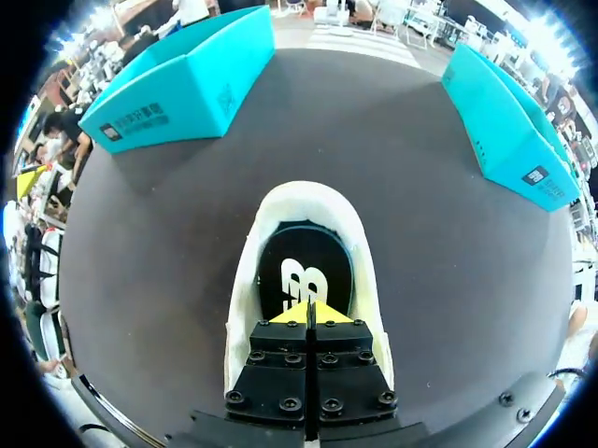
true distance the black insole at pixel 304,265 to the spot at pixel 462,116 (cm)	41
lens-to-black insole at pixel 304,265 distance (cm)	11
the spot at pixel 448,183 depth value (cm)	22
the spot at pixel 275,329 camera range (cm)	8
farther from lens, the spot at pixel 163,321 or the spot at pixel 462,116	spot at pixel 462,116
